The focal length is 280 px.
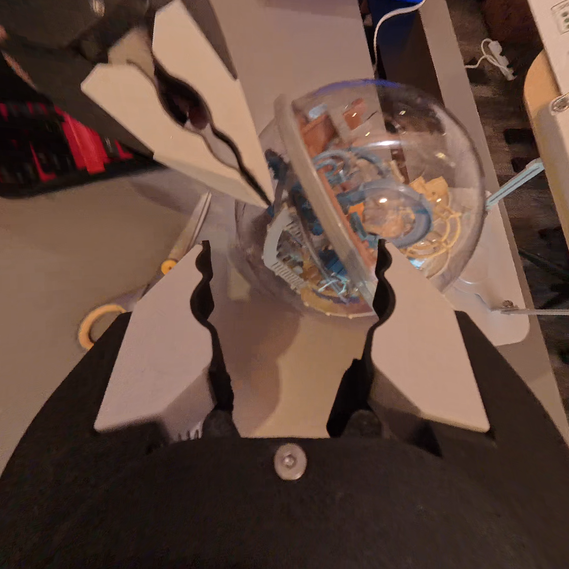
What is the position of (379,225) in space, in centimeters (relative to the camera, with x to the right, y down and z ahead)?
(5.4, -3.4, 15.5)

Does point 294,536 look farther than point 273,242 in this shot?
No

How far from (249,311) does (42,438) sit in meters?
0.254

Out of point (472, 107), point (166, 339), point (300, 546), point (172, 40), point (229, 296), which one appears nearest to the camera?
point (300, 546)

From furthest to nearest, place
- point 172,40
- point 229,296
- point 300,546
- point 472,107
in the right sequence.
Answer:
point 472,107 → point 229,296 → point 172,40 → point 300,546

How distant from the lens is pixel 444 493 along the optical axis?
0.155ft

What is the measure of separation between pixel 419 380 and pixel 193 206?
12.12 inches

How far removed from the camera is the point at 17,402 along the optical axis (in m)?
0.261

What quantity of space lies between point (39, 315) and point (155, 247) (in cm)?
11.9

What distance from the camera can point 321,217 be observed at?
0.490 ft

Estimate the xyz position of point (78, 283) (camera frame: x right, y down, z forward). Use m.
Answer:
(-0.204, -0.002, 0.284)

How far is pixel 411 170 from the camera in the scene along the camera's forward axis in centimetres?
15.4

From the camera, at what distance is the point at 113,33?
13.1 centimetres

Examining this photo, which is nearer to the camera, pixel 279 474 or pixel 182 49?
pixel 279 474

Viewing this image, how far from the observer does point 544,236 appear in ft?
4.643

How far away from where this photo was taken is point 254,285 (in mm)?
319

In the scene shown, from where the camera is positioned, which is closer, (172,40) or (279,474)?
(279,474)

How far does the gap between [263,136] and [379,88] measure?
3.43 inches

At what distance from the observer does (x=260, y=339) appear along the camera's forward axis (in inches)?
12.25

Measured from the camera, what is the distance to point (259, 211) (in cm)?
18.6

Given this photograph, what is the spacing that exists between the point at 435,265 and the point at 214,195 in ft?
0.838

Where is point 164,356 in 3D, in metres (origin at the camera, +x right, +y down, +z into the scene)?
(-0.031, 0.018, 0.075)

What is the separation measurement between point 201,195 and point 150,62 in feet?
0.593
